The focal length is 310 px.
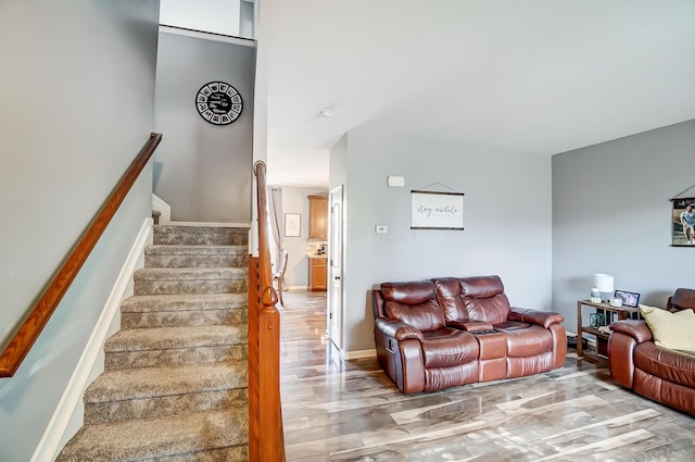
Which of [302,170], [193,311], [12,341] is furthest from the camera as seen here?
[302,170]

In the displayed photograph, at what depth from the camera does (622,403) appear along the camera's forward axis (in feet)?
8.91

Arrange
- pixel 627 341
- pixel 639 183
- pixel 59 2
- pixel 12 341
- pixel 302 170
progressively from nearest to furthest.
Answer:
1. pixel 12 341
2. pixel 59 2
3. pixel 627 341
4. pixel 639 183
5. pixel 302 170

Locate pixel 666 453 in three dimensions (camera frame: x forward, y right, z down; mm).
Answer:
(2074, 2117, 1479)

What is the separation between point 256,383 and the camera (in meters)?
1.60

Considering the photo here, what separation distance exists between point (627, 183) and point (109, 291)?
17.6 feet

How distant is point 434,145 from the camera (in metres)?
4.18

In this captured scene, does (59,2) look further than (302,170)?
No

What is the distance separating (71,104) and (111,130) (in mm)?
437

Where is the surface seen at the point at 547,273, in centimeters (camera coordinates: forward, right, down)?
(465, 299, 63)

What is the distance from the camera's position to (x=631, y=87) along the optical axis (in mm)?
2645

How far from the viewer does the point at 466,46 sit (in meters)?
2.12

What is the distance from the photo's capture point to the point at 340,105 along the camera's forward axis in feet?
10.0

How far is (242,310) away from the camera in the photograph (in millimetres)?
2344

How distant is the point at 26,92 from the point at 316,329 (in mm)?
4175

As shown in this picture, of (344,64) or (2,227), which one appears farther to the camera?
(344,64)

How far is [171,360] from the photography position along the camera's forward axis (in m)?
2.01

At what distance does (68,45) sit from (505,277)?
16.1ft

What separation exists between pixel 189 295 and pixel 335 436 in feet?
5.03

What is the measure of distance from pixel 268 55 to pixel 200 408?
2.29m

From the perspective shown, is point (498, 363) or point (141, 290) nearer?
point (141, 290)

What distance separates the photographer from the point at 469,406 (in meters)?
2.68

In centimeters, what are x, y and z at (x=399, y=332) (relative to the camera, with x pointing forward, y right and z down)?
(290, 48, 94)
